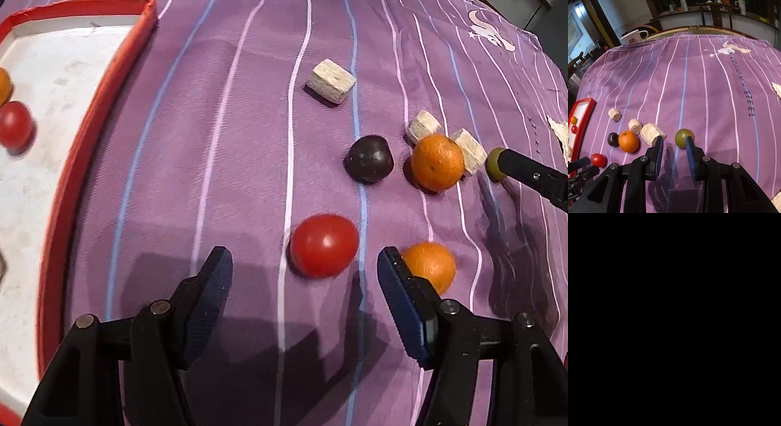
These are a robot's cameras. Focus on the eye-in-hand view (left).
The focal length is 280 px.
### Please work out how wide the tomato at 324,245 is. Measure in millimeters.
I'd estimate 32 millimetres.

### what's the real distance the tomato at 324,245 to the tabletop at 225,128
Measure in millimeters.
That's roughly 88 millimetres.

### When you look at this photo, can you tell me which of the two, the tomato at 324,245 or the tabletop at 225,128, is positioned farther away from the camera that took it?
The tabletop is further.

